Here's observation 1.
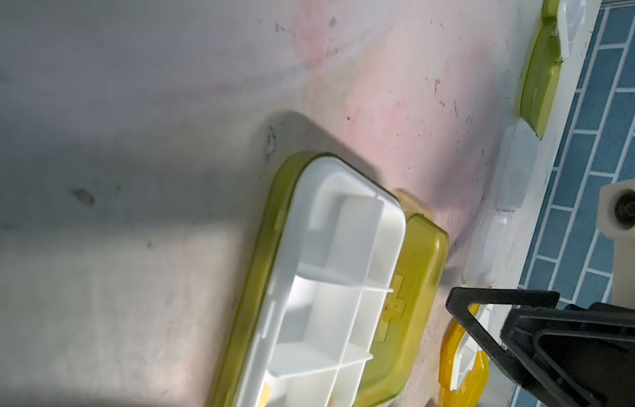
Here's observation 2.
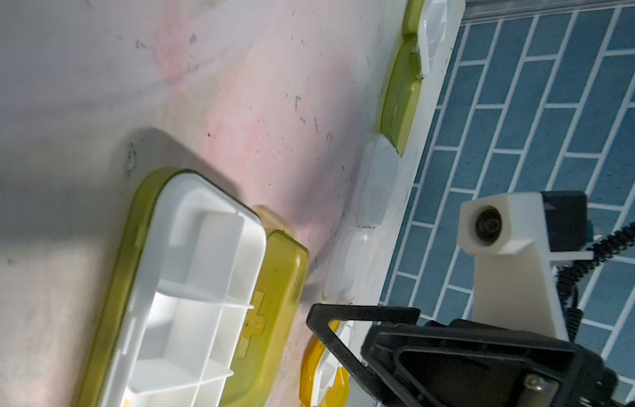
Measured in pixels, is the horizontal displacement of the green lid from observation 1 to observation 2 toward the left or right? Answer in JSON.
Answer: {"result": "left"}
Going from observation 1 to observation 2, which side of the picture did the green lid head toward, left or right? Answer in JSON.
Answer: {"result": "left"}
